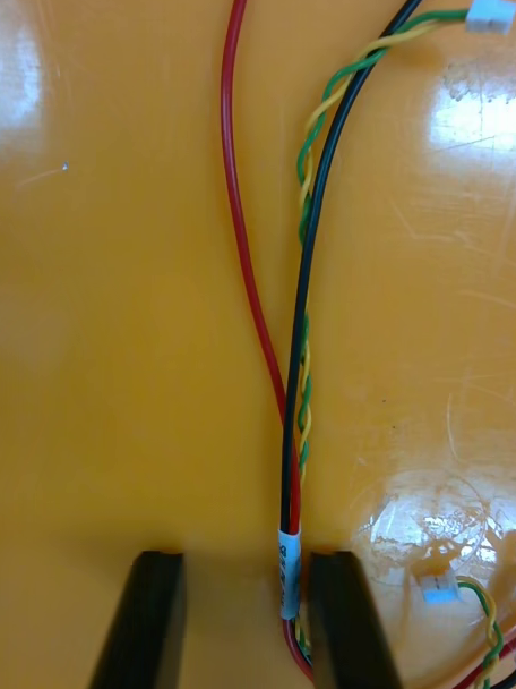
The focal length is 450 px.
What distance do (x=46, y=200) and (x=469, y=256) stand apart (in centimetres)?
7.7

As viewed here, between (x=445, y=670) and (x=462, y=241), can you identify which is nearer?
(x=462, y=241)

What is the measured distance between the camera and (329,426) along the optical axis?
9.2 cm

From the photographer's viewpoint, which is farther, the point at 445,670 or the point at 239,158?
the point at 445,670

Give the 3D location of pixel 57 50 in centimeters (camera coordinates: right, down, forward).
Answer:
(-3.2, -4.7, 7.1)

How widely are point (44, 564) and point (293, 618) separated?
0.06 metres

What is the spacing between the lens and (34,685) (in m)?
0.11

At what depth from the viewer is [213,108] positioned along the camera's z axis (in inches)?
2.92

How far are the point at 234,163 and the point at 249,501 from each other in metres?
0.07

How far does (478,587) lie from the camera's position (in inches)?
4.11

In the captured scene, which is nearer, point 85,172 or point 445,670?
point 85,172

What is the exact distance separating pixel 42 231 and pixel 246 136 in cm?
4.0

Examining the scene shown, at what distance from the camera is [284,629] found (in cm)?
10.3

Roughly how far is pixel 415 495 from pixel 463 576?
0.03 meters

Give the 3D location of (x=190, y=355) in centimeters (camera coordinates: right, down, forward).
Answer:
(-1.3, 0.2, 8.6)

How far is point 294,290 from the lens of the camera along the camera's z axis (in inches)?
3.29

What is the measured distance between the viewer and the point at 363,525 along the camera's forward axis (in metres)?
0.10

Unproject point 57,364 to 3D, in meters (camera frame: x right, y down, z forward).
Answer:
(-0.039, 0.004, 0.086)

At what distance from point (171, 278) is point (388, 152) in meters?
0.04

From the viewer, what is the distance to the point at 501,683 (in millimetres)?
107

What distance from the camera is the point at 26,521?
0.10 metres
